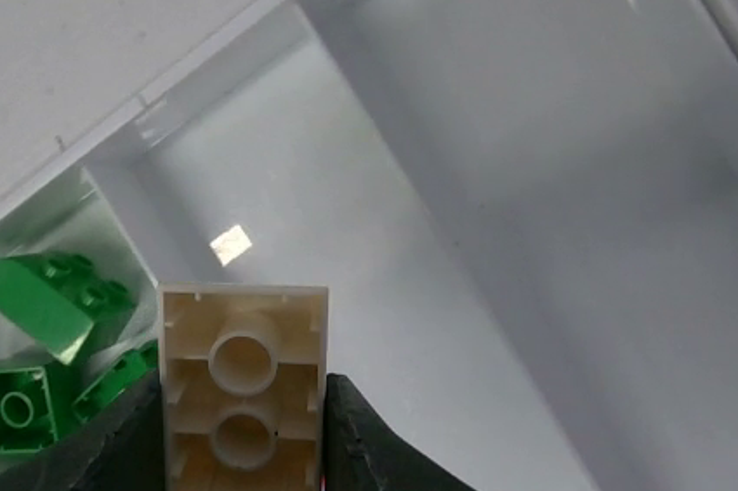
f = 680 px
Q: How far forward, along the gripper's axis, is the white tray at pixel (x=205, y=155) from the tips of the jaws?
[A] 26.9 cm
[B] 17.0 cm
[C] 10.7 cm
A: C
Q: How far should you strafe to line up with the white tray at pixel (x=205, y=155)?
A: 1.8 cm left
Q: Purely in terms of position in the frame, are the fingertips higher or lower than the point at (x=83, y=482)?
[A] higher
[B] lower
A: A
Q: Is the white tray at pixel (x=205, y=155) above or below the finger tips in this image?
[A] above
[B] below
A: A
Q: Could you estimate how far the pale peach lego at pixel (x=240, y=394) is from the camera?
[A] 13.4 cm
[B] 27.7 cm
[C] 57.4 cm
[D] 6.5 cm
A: A
